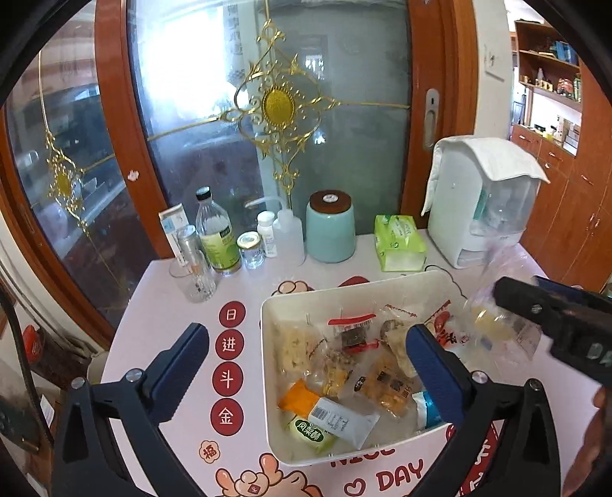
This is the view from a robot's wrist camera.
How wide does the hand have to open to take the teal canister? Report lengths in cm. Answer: 10.2 centimeters
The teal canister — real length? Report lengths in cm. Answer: 15.9 centimeters
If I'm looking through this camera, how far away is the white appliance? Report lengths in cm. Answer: 32.5 centimeters
